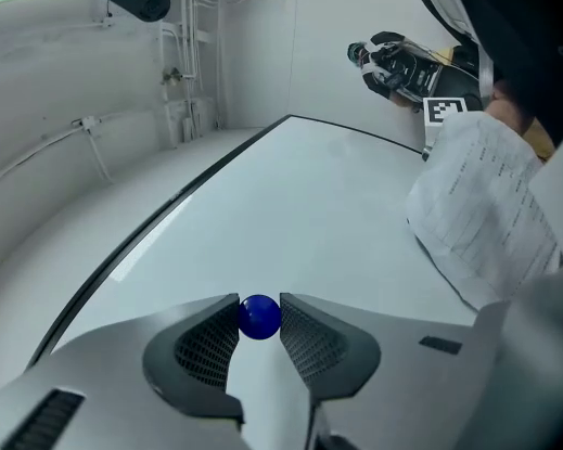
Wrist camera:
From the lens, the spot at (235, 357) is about 11 centimetres away.
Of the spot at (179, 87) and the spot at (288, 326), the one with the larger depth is the spot at (179, 87).
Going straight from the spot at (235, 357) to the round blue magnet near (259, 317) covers 5 centimetres.
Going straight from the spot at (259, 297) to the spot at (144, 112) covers 183 centimetres.
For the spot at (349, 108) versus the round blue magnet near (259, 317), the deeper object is the spot at (349, 108).
